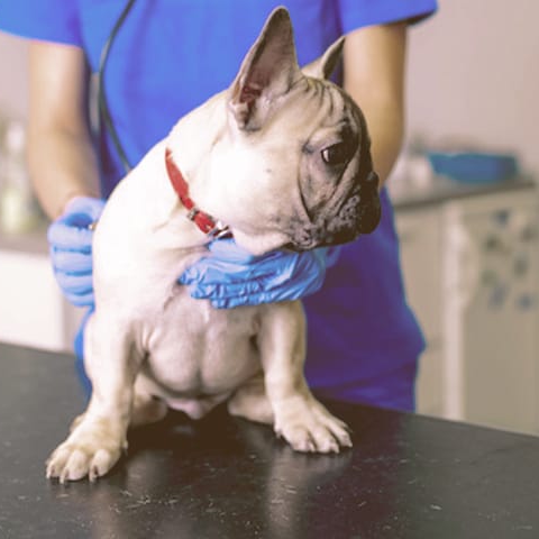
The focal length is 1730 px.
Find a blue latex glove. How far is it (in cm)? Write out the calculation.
Location: (255, 275)
Edges: (179, 280), (337, 257)
Size in the image = √((337 − 179)² + (280 − 257)²) = 160 px
Actual size ≈ 14.5 cm
Distance = focal length × actual size / size in the image = 1730 × 14.5 / 160 = 156.8 cm
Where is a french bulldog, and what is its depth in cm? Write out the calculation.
Location: (171, 224)
Edges: (93, 480), (336, 42)
Size in the image = √((336 − 93)² + (480 − 42)²) = 501 px
Actual size ≈ 45.2 cm
Distance = focal length × actual size / size in the image = 1730 × 45.2 / 501 = 156.1 cm
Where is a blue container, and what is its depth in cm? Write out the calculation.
Location: (474, 166)
Edges: (430, 163), (517, 170)
Size in the image = √((517 − 430)² + (170 − 163)²) = 87 px
Actual size ≈ 16.3 cm
Distance = focal length × actual size / size in the image = 1730 × 16.3 / 87 = 324.1 cm
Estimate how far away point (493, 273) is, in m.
3.19
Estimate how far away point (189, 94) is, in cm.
184.7
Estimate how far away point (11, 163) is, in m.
2.76
